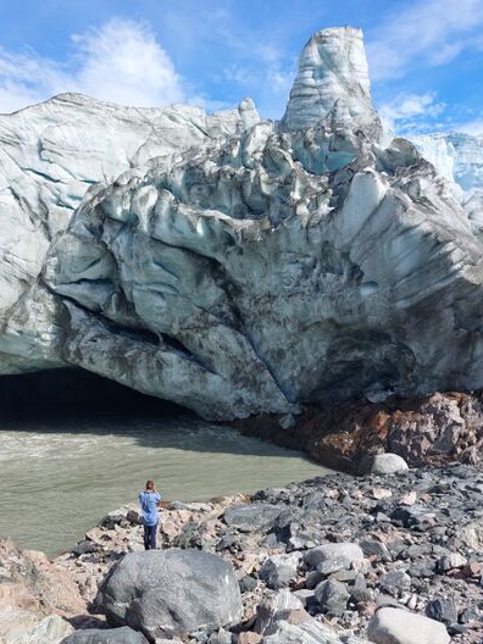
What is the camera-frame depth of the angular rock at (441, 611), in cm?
446.5
